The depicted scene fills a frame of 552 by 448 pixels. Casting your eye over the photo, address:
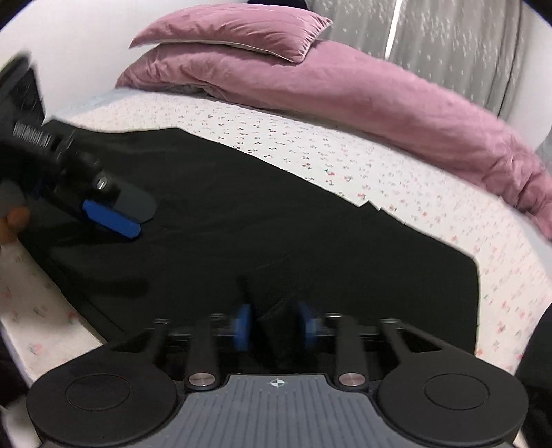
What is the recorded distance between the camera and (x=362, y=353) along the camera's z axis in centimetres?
6.6

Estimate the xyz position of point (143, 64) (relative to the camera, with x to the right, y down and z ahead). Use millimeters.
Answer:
(-501, -650, 666)

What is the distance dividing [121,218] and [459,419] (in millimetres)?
229

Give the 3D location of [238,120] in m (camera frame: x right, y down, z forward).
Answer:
(-0.092, -0.269, 0.522)

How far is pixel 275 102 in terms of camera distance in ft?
1.99

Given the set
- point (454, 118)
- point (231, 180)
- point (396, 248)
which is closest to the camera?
point (396, 248)

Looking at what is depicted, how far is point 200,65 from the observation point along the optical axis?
0.61 m

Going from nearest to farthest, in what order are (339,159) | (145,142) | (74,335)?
(74,335) < (145,142) < (339,159)

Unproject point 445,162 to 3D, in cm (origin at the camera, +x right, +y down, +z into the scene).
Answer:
(45.1, -21.3, 56.5)

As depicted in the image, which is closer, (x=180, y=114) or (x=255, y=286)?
(x=255, y=286)

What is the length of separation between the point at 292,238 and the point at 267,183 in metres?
0.09

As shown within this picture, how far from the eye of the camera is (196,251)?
0.18 meters

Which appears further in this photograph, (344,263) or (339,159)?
(339,159)

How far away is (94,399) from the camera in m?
0.04

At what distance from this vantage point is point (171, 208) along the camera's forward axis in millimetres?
209

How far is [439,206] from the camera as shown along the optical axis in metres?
0.37

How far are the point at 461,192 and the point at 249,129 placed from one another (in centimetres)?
49.9

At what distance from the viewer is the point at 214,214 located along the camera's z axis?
21.3 cm

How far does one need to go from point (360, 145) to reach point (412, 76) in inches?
13.69

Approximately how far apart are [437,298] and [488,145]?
653mm

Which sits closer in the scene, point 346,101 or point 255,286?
point 255,286

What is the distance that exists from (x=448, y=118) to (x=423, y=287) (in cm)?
60.2

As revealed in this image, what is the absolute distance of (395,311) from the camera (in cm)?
15.2
